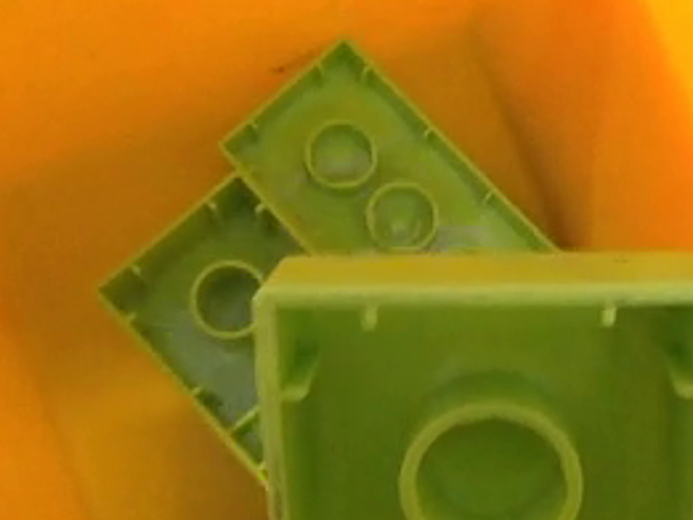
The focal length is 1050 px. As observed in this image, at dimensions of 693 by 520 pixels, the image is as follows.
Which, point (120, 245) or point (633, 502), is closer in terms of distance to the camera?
point (633, 502)

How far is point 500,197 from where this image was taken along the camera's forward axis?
0.185 meters

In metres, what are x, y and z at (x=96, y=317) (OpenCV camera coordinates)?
(-0.044, 0.010, 0.195)

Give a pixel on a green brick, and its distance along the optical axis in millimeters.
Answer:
[492,510], 79 millimeters

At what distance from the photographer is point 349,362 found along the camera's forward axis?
77 mm

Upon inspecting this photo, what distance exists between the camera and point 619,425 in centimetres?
7.6

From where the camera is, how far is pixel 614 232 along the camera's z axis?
0.554 ft

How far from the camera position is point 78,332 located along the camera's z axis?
0.637ft

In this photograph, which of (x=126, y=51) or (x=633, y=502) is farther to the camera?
(x=126, y=51)

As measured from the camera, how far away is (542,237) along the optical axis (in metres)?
0.186

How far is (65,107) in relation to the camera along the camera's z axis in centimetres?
17.3

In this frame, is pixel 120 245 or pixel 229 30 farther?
pixel 120 245

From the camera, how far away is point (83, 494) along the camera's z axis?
0.617ft

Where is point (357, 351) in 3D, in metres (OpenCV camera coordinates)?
(0.001, 0.007, 0.077)

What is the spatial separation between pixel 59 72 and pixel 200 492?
7.6cm

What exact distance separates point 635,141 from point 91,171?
0.101 m
